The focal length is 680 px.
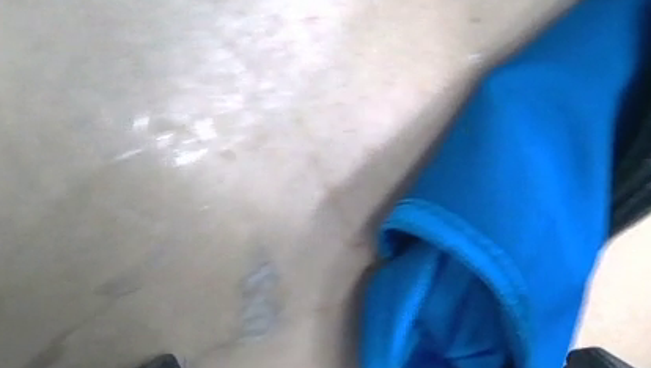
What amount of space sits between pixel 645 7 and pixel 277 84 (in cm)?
11.8

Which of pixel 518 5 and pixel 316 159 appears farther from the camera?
pixel 518 5

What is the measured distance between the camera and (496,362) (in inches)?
7.60

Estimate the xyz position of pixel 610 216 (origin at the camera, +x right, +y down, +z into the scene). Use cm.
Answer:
(9.0, 1.0, 20.4)

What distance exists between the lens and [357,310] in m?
0.181

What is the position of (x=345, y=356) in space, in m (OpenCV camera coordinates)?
(0.006, 0.047, 0.182)

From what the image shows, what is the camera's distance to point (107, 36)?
0.132 m

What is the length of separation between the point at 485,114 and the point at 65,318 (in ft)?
0.363

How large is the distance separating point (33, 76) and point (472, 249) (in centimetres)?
9.6

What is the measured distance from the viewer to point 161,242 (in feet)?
0.477

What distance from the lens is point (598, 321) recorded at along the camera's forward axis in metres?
0.257

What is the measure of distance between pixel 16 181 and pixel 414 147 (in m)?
0.095

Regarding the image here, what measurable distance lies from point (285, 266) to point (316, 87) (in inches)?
1.69

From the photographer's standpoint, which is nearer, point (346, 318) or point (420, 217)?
point (420, 217)

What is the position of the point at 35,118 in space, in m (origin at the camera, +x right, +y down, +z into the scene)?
(-0.050, -0.011, 0.128)

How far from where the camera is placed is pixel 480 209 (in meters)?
0.162

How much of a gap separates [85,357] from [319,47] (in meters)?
0.083

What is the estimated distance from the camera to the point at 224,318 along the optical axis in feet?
0.517

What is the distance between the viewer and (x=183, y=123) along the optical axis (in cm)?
14.3

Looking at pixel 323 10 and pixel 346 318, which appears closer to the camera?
pixel 323 10

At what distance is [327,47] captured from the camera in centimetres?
15.9

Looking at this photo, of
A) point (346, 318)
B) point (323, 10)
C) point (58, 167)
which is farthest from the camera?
point (346, 318)

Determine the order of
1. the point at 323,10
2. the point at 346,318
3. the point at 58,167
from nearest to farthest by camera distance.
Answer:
the point at 58,167 < the point at 323,10 < the point at 346,318
